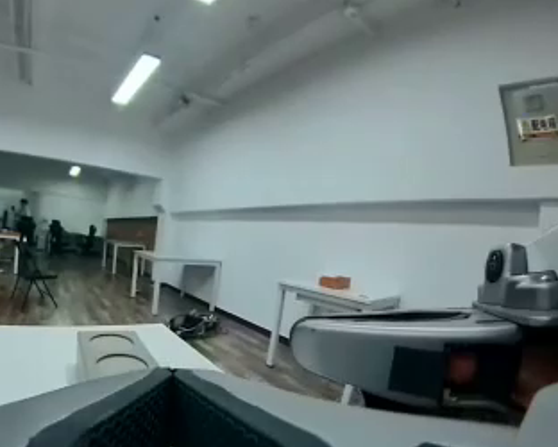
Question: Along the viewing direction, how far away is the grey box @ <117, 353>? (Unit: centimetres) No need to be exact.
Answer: It's about 35 centimetres away.

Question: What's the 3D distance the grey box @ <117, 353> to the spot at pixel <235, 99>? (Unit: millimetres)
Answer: Straight line: 3909 millimetres.

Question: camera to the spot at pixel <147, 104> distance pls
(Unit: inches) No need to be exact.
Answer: Maybe 160 inches.

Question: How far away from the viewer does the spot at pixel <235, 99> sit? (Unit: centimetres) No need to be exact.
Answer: I'd estimate 370 centimetres.

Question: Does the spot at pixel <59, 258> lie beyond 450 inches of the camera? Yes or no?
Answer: No

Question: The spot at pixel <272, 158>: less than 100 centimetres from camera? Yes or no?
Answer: No

